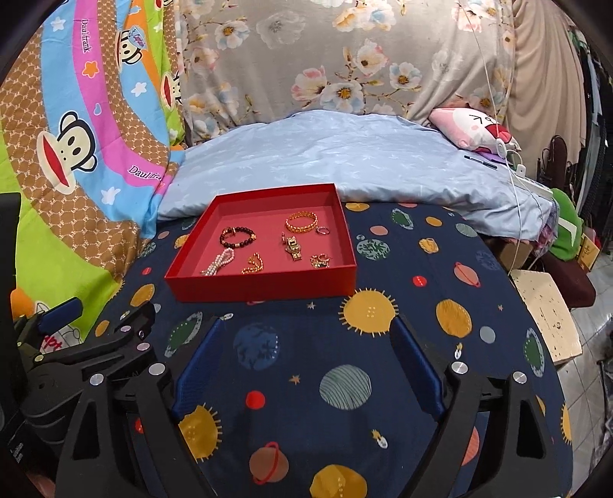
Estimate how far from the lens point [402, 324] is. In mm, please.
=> Around 103mm.
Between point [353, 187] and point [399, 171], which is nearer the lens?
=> Point [353, 187].
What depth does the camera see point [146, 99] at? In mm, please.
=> Around 549mm.
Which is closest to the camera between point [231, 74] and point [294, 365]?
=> Point [294, 365].
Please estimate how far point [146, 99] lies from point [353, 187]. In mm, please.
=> Around 791mm.
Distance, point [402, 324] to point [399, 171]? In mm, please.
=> Around 520mm.
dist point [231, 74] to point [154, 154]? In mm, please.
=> Around 624mm.
